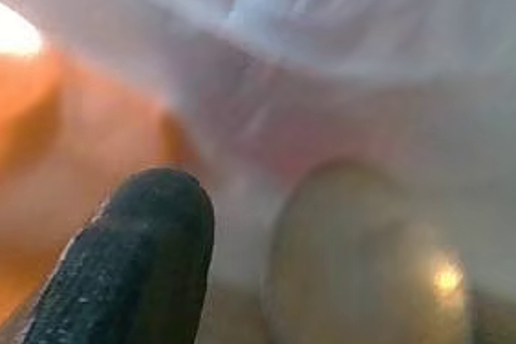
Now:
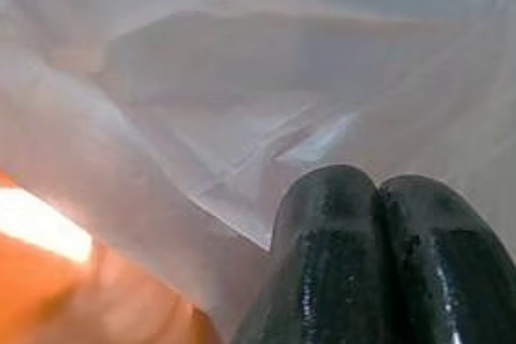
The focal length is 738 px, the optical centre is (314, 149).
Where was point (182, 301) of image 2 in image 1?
[149, 107]
